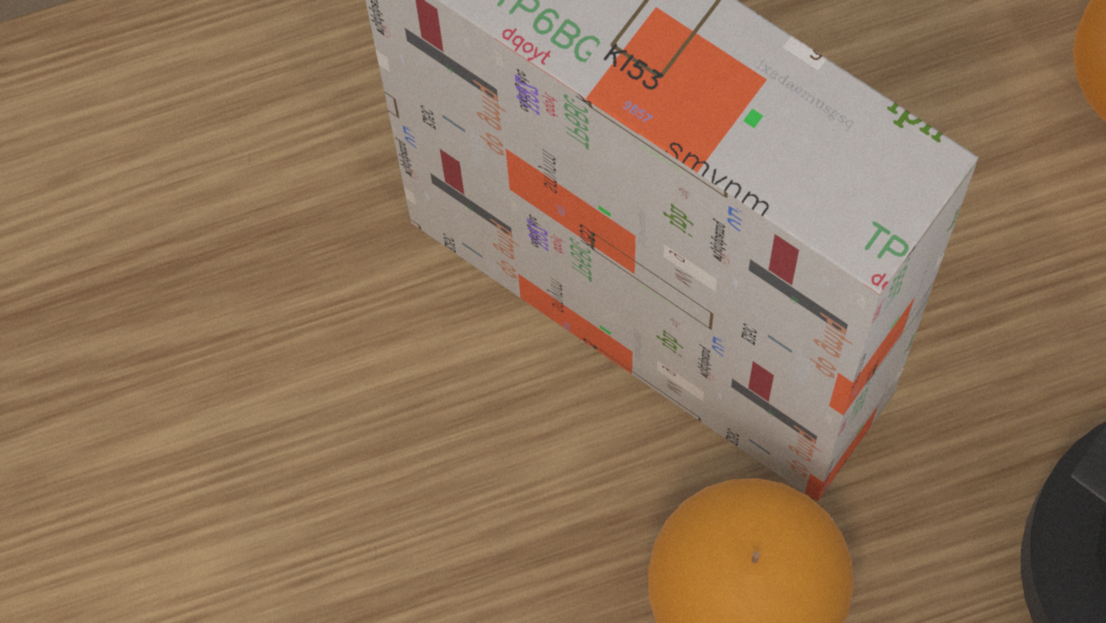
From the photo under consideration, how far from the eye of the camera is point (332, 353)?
1169mm

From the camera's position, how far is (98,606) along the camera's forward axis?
113.9 cm

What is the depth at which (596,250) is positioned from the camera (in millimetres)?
1041

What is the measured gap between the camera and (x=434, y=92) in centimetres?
100.3

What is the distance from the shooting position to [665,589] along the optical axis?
1078 millimetres

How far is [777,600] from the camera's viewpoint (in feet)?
3.483

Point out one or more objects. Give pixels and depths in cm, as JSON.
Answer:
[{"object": "box", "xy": [682, 202], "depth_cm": 92.9}]

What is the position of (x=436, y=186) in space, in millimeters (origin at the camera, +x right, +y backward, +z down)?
(-46, -1109, -49)

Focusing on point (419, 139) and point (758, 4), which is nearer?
point (419, 139)

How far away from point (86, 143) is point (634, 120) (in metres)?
0.375

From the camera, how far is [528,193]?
3.395 feet

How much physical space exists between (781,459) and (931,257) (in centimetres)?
19.1

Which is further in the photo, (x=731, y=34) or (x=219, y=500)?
(x=219, y=500)

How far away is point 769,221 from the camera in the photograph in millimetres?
890

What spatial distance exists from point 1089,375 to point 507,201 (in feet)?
0.875

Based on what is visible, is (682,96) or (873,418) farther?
(873,418)

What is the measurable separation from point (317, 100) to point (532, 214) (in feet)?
0.599

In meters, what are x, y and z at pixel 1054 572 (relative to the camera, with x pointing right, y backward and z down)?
(0.196, -1.100, 0.102)
